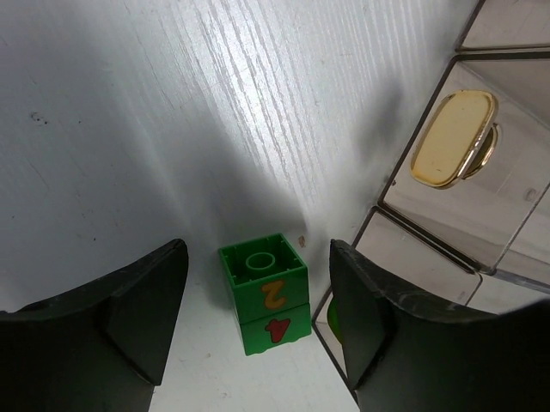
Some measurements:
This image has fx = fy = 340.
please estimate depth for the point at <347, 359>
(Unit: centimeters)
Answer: around 11.2 cm
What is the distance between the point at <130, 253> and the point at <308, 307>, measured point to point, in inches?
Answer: around 3.1 in
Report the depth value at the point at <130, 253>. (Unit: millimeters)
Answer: around 144 mm
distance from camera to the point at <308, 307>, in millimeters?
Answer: around 134 mm
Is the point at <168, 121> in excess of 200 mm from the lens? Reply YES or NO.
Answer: NO
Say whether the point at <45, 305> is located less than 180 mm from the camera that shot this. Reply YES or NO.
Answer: YES
